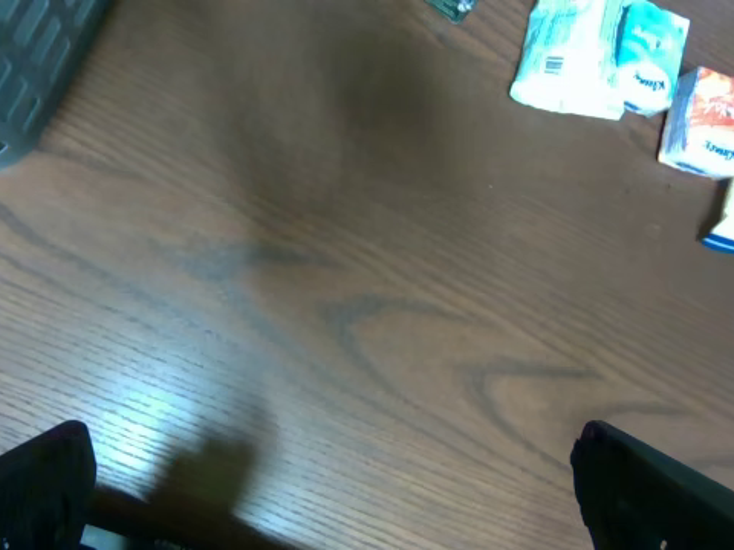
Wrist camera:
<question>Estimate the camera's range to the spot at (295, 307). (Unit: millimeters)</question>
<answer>Around 336 mm.</answer>
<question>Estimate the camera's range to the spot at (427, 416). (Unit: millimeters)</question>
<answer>Around 355 mm.</answer>
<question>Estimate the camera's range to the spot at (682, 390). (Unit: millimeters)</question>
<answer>Around 408 mm.</answer>
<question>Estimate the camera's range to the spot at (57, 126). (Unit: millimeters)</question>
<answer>Around 304 mm.</answer>
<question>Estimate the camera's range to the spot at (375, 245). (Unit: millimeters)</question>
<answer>Around 352 mm.</answer>
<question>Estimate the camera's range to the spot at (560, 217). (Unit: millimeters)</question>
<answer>Around 390 mm.</answer>
